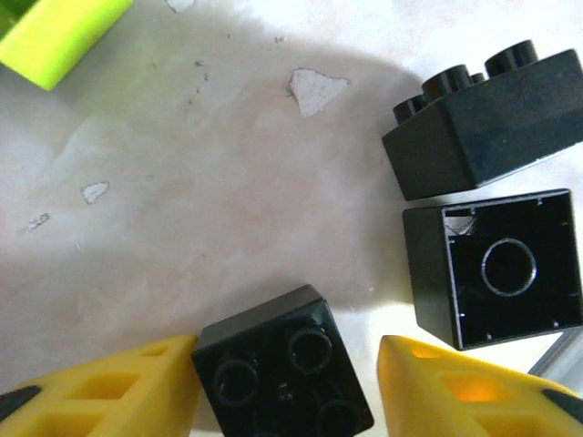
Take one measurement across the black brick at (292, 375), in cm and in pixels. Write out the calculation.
True size ≈ 3.2 cm
Opposite edges: (212, 408), (347, 353)
Size in pixels = √((347 − 212)² + (408 − 353)²) = 146 px
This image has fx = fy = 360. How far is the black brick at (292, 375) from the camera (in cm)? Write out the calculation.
Distance from the camera = focal length × true size ÷ size in pixels = 360 × 3.2 ÷ 146 = 7.9 cm
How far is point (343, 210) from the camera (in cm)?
9.8
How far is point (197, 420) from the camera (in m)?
0.094
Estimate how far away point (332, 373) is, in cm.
7.9
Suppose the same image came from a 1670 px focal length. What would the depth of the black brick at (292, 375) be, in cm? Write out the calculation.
Distance from the camera = focal length × true size ÷ size in pixels = 1670 × 3.2 ÷ 146 = 36.6 cm
